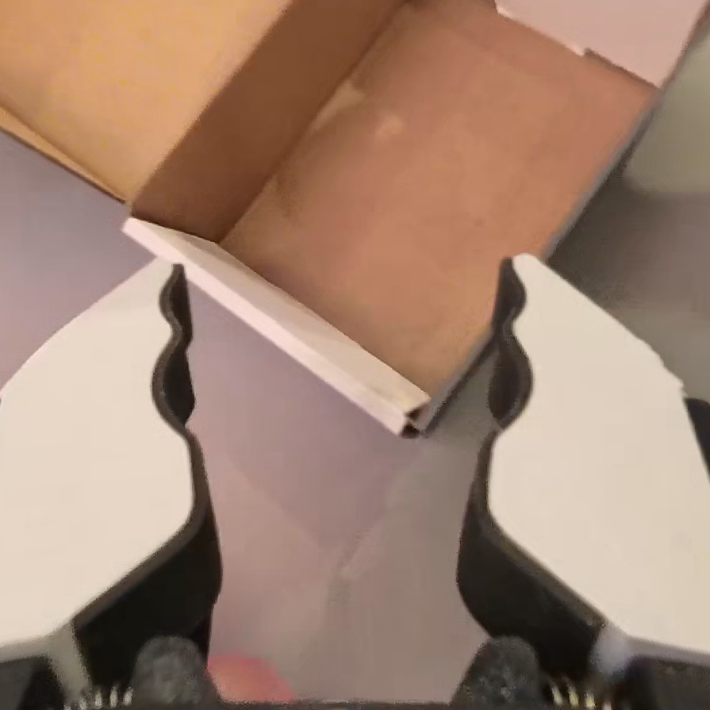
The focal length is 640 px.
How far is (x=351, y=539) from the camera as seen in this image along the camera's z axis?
22.0 cm

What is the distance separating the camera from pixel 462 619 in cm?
21.2

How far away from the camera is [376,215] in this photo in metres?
0.233

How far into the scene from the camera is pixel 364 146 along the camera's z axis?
0.777 ft

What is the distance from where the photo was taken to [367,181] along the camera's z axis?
0.771 ft

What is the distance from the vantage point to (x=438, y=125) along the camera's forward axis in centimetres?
23.4

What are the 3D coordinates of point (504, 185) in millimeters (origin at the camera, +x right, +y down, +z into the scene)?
(54, -62, 227)

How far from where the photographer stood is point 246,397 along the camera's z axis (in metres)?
0.232

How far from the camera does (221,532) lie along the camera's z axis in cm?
22.7

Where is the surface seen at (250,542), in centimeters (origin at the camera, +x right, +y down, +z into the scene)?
(-3.6, 6.3, 22.5)

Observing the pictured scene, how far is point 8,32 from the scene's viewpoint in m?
0.203
